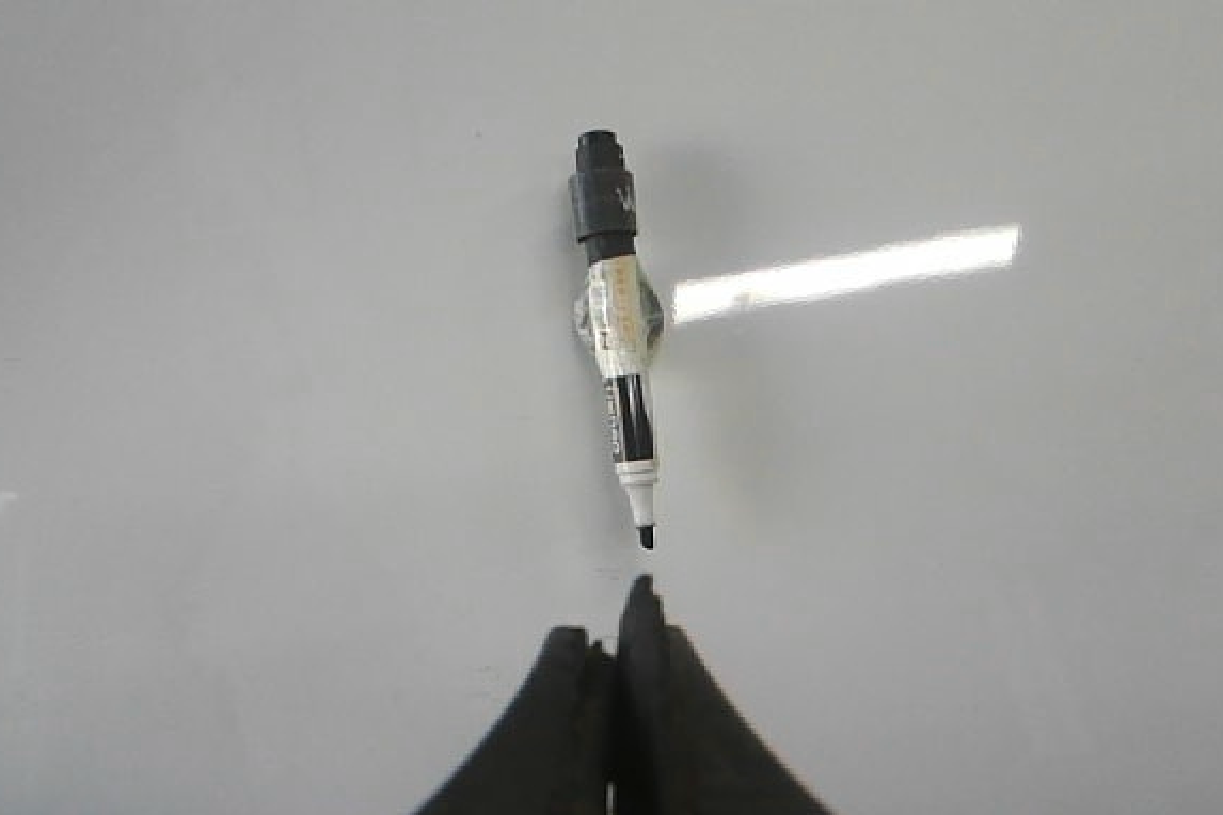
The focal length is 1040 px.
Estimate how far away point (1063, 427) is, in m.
0.367
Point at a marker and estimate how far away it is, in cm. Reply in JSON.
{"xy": [615, 308], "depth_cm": 33.9}
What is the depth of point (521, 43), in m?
0.359
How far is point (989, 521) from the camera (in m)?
0.369
